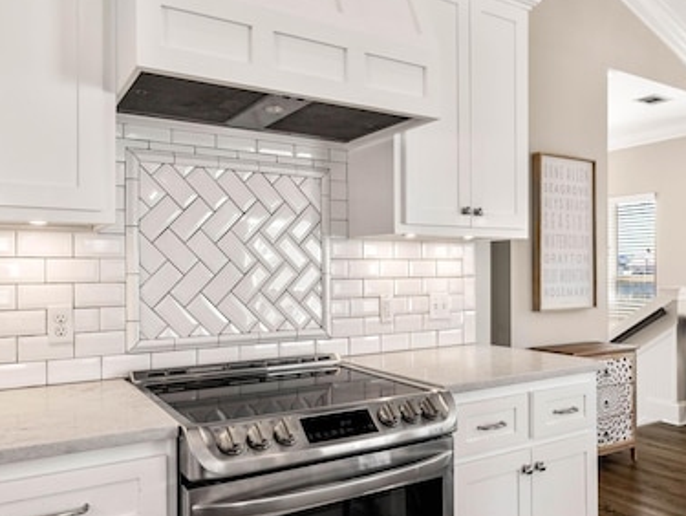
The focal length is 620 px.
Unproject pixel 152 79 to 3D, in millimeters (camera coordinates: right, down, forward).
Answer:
(-519, -483, 1679)

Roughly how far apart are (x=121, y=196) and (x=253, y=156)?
0.52 metres

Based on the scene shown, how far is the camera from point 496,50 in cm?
262

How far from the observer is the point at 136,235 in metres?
2.06

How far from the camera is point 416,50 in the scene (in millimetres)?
2000

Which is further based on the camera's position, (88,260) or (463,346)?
(463,346)

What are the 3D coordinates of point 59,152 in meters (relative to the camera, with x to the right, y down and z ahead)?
(-0.77, -0.28, 1.65)

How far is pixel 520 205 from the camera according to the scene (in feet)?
8.84

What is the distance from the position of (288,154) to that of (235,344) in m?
0.76

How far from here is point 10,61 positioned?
5.22 feet

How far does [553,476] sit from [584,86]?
284 centimetres

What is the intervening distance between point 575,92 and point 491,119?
1831 millimetres

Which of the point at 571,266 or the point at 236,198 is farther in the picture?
the point at 571,266

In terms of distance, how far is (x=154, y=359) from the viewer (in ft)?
6.84

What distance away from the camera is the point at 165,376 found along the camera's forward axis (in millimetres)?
2024

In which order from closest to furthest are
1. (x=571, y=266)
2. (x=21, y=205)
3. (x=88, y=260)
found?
(x=21, y=205) → (x=88, y=260) → (x=571, y=266)

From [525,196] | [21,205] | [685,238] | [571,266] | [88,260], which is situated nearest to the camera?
[21,205]

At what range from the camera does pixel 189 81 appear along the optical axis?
5.51ft

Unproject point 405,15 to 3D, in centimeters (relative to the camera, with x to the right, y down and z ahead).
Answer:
(20, -78, 204)

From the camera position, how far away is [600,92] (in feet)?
14.0

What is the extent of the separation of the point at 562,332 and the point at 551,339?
12 cm

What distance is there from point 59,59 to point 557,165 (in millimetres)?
3024

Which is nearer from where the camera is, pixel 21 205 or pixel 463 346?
pixel 21 205
